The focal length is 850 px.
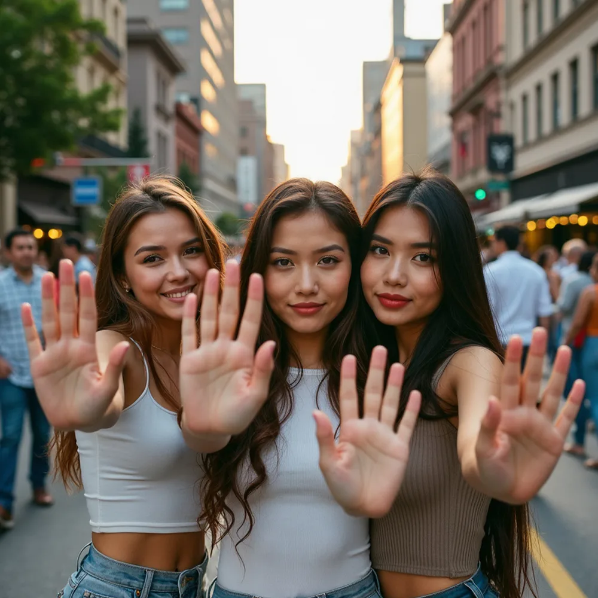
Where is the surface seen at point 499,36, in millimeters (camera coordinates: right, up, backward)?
(8581, 11241, -36188)

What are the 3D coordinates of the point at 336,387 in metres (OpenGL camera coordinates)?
(0.13, -0.29, -2.80)

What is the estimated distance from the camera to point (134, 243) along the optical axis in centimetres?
298

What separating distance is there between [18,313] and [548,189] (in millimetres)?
24495

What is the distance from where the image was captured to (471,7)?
43.1 m

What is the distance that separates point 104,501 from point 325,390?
32.0 inches

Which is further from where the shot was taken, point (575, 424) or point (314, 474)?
point (575, 424)

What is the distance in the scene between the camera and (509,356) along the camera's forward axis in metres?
2.04

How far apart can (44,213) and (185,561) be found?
102 feet

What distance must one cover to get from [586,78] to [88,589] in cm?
2465

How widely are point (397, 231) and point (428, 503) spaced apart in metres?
0.88

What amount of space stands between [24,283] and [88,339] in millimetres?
5040

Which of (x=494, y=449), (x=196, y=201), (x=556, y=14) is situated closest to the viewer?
(x=494, y=449)

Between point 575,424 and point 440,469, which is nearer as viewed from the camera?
point 440,469

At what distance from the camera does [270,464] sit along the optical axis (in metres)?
2.65

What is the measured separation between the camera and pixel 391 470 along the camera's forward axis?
86.0 inches

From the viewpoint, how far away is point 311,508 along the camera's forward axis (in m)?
2.63

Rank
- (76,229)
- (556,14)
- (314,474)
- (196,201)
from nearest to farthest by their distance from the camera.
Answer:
(314,474) → (196,201) → (556,14) → (76,229)

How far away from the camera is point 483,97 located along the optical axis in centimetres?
3969

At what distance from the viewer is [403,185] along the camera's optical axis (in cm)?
286

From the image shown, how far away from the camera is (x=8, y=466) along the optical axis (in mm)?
6531

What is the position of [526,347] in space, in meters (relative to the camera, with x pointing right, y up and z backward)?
(2.15, -0.46, -7.99)

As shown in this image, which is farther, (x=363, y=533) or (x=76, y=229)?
(x=76, y=229)
